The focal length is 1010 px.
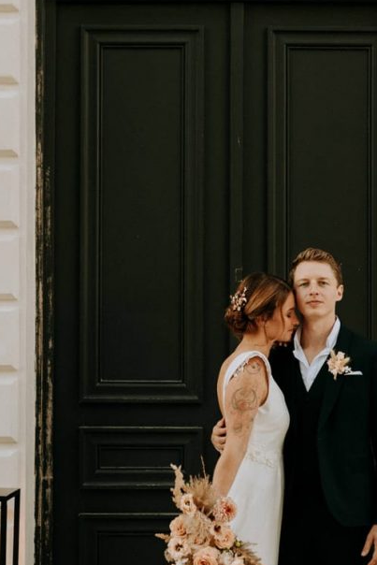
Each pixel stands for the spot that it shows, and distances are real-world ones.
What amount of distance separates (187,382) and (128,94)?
1.47 meters

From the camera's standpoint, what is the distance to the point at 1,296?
485 cm

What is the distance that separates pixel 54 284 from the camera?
5089mm

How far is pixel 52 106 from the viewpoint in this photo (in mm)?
5141

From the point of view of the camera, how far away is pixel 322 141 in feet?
16.6

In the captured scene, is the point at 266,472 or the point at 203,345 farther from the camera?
the point at 203,345

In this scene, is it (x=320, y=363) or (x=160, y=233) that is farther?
(x=160, y=233)

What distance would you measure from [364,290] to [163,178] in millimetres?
1147

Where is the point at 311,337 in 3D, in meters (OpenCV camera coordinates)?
(0.50, 0.22, 4.11)

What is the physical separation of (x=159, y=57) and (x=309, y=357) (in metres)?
1.88

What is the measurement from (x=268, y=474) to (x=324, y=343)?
575 millimetres

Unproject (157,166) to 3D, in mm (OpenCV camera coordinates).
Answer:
(-153, -576, 5110)

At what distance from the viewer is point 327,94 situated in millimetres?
5088

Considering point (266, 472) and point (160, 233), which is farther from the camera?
point (160, 233)

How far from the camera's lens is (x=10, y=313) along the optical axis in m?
4.84

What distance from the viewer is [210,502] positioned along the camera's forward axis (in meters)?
3.87

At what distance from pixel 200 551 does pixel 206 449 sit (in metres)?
1.24

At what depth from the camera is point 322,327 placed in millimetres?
4097

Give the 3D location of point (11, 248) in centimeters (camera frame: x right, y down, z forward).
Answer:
(-84, -16, 487)

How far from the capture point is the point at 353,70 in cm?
509

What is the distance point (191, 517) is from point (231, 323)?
77 cm
